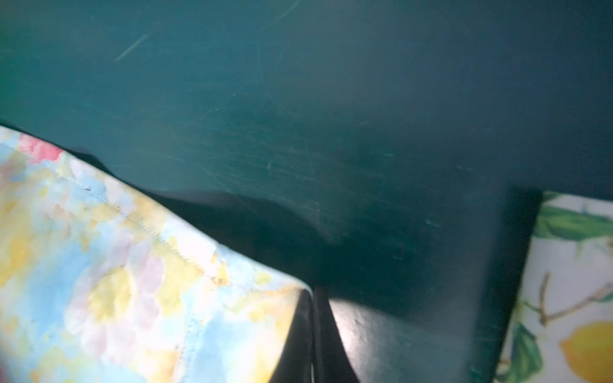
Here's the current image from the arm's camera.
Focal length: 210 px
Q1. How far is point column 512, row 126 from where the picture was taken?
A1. About 0.078 m.

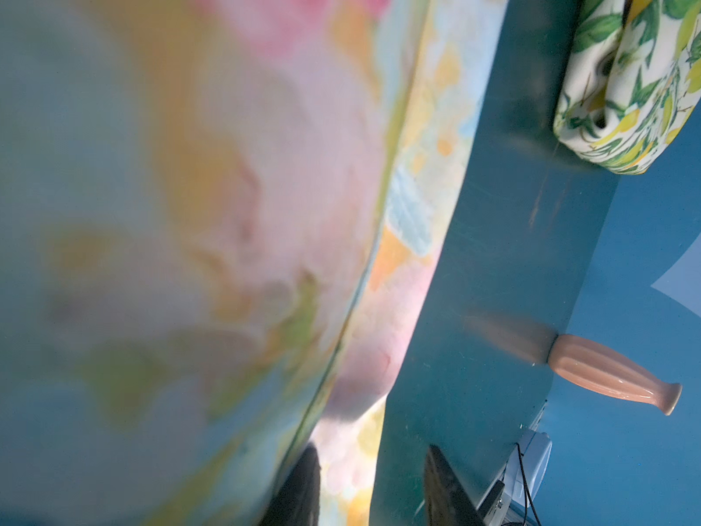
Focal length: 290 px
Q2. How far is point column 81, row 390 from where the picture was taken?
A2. About 0.046 m.

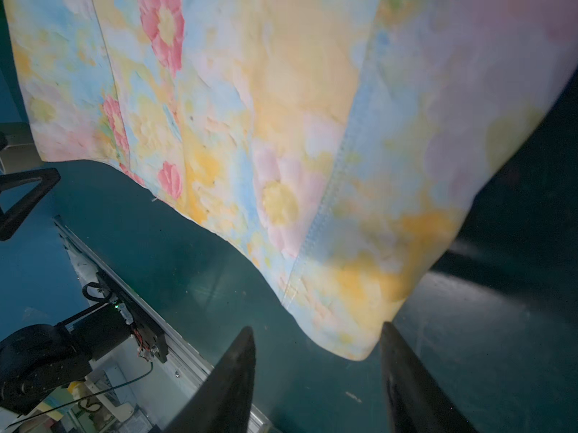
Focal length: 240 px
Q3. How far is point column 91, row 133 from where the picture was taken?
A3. About 0.228 m.

